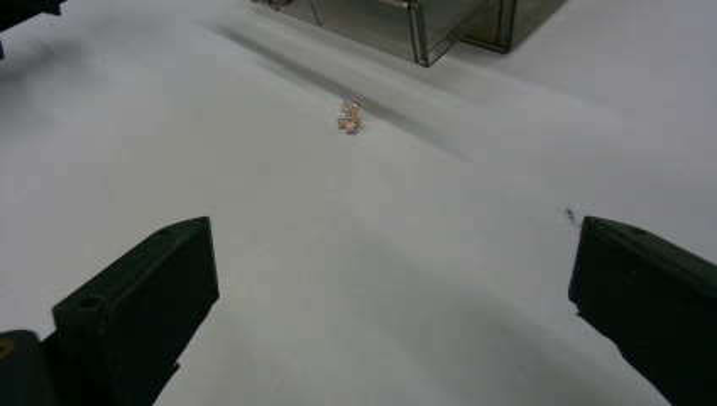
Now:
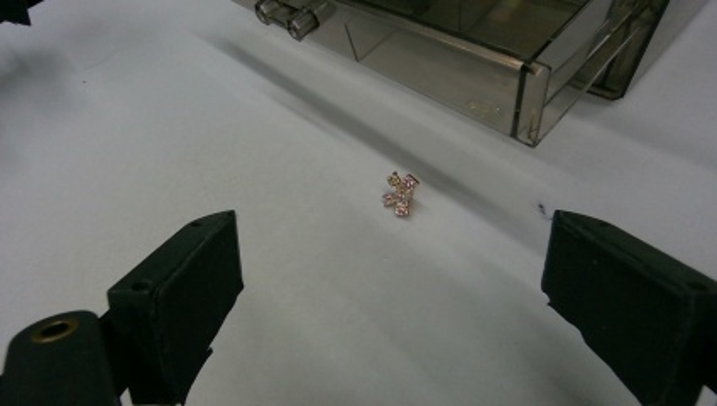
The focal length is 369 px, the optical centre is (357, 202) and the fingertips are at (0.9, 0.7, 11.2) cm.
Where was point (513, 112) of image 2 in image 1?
[411, 42]
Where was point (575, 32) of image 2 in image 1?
out of view
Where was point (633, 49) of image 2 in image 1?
[508, 12]
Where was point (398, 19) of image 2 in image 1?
out of view
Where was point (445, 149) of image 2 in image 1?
[385, 91]
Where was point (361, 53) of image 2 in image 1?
[322, 19]
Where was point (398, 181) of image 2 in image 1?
[347, 108]
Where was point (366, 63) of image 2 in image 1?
[325, 26]
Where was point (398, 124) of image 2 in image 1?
[352, 76]
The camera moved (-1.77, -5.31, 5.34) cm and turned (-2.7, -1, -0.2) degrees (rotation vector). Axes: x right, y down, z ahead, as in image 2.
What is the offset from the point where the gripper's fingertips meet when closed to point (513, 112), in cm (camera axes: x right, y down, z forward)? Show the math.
Match in image 1: (411, 42)
Lens distortion: small
Corrected for the turn = (411, 42) rotated by (2.7, 1, 0.2) degrees = (419, 21)
Shift in x = 419 - 513 = -94 px
Pixels from centre = 419 - 357 = 62 px
Depth = (focal length × move right - pixels from centre × move ahead) / shift = (369 × (-1.77) - 62 × 5.34) / (-94) = (-653.13 - 331.08) / (-94) = -984.21 / (-94) = 10.5 cm
Right of the camera = (x - centre x) × depth / focal length = (513 - 357) × 10.5 / 369 = 4.4 cm
Down from the camera = (y - centre y) × depth / focal length = (112 - 202) × 10.5 / 369 = -2.6 cm
From the fingertips = (right, down, depth) - fingertips = (4.4, -2.6, 10.5) - (0.9, 0.7, 11.2) = (3.5, -3.3, -0.7) cm
Between the fingers? no
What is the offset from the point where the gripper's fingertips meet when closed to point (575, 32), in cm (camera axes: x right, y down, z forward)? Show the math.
Match in image 1: out of view, so can't triangulate
Estimated depth ≈ 9.9 cm
Right of the camera = (x - centre x) × depth / focal length = (575 - 357) × 9.9 / 369 = 5.8 cm
Down from the camera = (y - centre y) × depth / focal length = (32 - 202) × 9.9 / 369 = -4.6 cm
From the fingertips = (right, down, depth) - fingertips = (5.8, -4.6, 9.9) - (0.9, 0.7, 11.2) = (4.9, -5.3, -1.3) cm
Between the fingers? no
